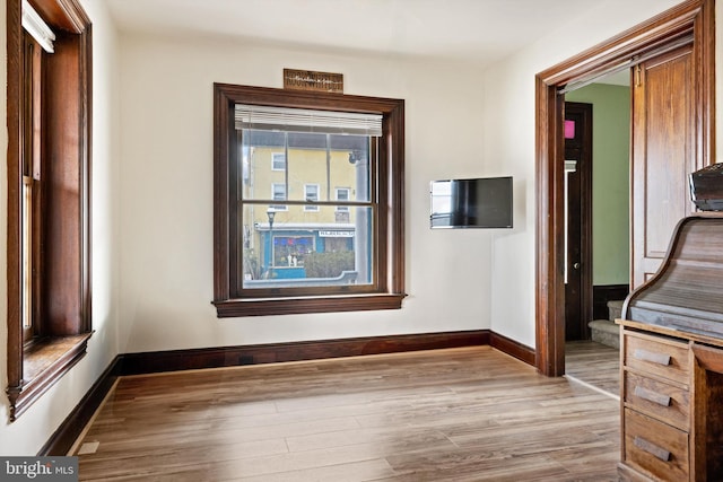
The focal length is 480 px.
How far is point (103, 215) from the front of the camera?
10.6 feet

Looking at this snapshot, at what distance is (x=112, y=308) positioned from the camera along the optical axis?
3521 mm

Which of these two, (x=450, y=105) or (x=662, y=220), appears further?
(x=450, y=105)

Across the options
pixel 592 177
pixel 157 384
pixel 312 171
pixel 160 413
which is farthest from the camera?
pixel 592 177

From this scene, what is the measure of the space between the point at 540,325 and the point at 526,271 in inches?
18.3

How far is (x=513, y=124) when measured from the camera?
13.7ft

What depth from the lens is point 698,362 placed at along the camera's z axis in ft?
6.01

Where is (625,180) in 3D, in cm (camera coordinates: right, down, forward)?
(286, -66, 521)

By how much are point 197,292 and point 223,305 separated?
23 centimetres

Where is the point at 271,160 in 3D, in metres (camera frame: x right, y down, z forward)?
(-0.78, -0.70, 4.18)

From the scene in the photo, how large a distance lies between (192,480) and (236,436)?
1.57 ft

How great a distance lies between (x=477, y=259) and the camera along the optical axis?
4.59 meters

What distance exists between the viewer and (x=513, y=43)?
3.95 meters

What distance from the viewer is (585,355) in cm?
450

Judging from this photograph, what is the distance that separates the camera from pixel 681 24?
2693mm

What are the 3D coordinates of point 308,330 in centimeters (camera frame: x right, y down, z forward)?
(-45, 77, 414)

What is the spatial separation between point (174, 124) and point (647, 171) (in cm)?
350

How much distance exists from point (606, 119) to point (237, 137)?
12.6 ft

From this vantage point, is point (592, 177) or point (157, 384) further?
point (592, 177)

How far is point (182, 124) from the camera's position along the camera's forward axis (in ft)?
12.6

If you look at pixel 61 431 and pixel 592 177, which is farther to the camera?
pixel 592 177

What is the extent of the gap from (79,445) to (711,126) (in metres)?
3.72

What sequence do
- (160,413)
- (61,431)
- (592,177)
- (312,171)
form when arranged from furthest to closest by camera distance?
(592,177) > (312,171) > (160,413) > (61,431)
